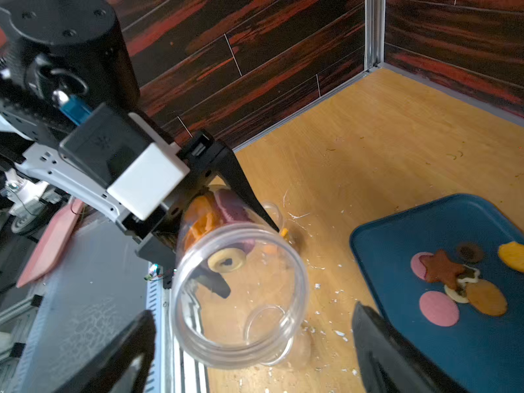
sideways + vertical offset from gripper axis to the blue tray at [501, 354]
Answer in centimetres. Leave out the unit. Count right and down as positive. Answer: [30, 19]
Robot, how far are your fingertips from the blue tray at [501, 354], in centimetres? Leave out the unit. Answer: 37
